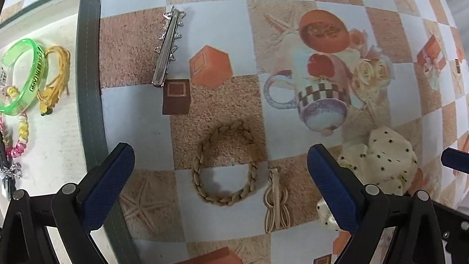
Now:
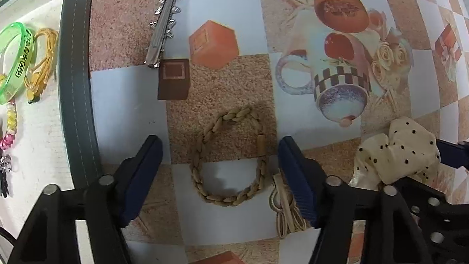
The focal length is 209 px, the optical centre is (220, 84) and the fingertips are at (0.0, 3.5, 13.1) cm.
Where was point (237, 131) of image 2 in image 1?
[231, 141]
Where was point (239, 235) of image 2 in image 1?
[234, 232]
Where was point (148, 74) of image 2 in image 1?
[153, 91]
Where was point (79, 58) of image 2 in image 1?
[92, 77]
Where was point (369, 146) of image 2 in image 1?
[349, 154]
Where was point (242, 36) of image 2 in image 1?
[234, 59]
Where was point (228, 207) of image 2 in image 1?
[224, 207]
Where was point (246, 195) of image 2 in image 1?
[240, 196]
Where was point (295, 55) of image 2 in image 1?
[281, 74]
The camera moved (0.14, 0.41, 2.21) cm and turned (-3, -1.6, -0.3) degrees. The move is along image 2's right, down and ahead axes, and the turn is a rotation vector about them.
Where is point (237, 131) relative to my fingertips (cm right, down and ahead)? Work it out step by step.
Match in image 1: (231, 141)
Lens distortion: small
Corrected for the turn = (231, 141) rotated by (3, 1.6, 0.3) degrees = (236, 130)
Shift in x = 236 - 237 = -1 px, too small to triangulate
Depth ≈ 12.3 cm
Right of the camera = (x - centre x) · depth / focal length = (237 - 220) · 12.3 / 209 = 1.0 cm
Down from the camera = (y - centre y) · depth / focal length = (131 - 84) · 12.3 / 209 = 2.8 cm
Offset = (right, down, depth) - fingertips = (1.0, 2.8, 12.3) - (0.0, 3.5, 13.1) = (1.0, -0.7, -0.8) cm
Between the fingers? yes
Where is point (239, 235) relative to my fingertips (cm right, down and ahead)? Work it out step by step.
Match in image 1: (234, 232)
Lens distortion: noticeable, but triangulation still works here
Corrected for the turn = (234, 232) rotated by (3, 1.6, 0.3) degrees = (239, 217)
Shift in y = 217 - 235 = -18 px
Pixels from centre = 217 - 84 = 133 px
Depth = (focal length · move down - pixels from centre · move ahead) / shift = (209 · 0.41 - 133 · 2.21) / (-18) = (85.69 - 293.93) / (-18) = -208.24 / (-18) = 11.6 cm
Right of the camera ≈ 1.3 cm
Down from the camera ≈ 10.4 cm
Offset = (right, down, depth) - fingertips = (1.3, 10.4, 11.6) - (0.0, 3.5, 13.1) = (1.3, 6.9, -1.5) cm
Between the fingers? no
